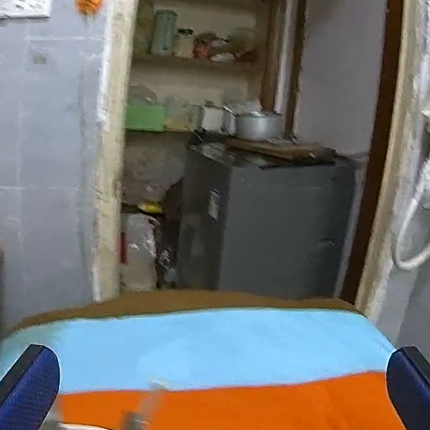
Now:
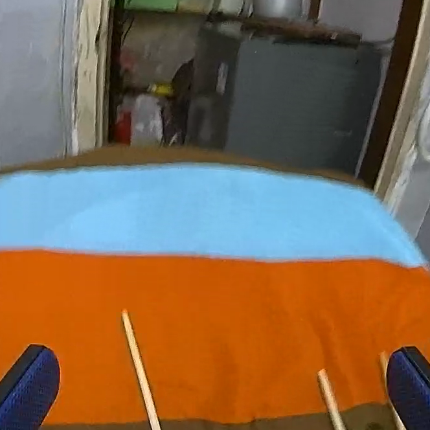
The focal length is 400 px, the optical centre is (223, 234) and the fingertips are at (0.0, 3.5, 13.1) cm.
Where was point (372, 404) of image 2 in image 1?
out of view
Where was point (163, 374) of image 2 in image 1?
out of view
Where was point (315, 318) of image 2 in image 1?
[332, 421]
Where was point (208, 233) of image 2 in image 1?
[244, 367]
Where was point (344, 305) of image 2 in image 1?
[351, 409]
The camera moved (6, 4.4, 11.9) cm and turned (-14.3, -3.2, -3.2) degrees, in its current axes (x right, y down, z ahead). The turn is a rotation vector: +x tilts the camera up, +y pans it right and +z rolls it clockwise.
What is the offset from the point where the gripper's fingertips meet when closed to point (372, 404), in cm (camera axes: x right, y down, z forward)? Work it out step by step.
Same point in image 1: out of view, so can't triangulate
Estimated depth ≈ 23.6 cm
Right of the camera ≈ 9.9 cm
Down from the camera ≈ 11.3 cm
Offset = (right, down, depth) - fingertips = (9.9, 11.3, 23.6) - (0.0, 3.5, 13.1) = (9.9, 7.8, 10.5) cm
Is that point where the fingertips would close? no
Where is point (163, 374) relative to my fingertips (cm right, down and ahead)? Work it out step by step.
Same point in image 1: out of view, so can't triangulate
Estimated depth ≈ 24.0 cm
Right of the camera ≈ -3.8 cm
Down from the camera ≈ 8.8 cm
Offset = (right, down, depth) - fingertips = (-3.8, 8.8, 24.0) - (0.0, 3.5, 13.1) = (-3.8, 5.3, 10.9) cm
Is that point where the fingertips would close? no
